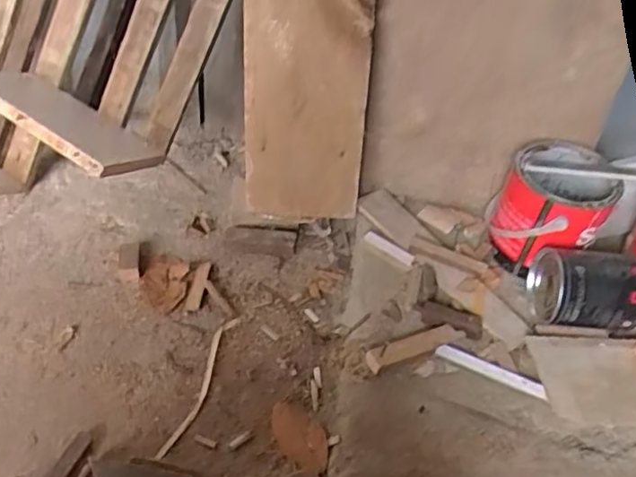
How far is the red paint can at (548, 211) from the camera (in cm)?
93.9
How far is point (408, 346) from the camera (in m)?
0.826
